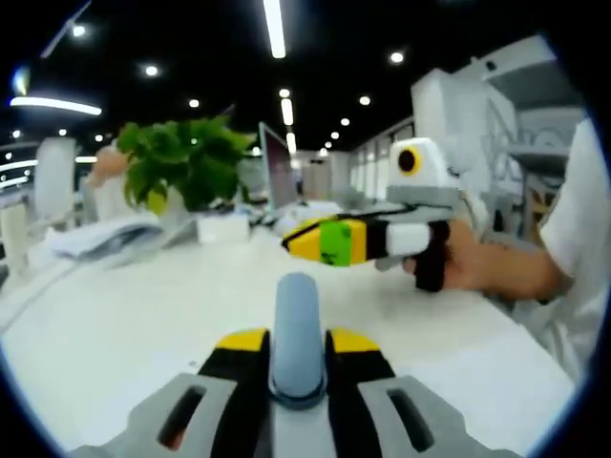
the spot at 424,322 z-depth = 14.5 cm
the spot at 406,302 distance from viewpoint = 17.8 cm
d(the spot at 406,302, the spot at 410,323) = 3.6 cm
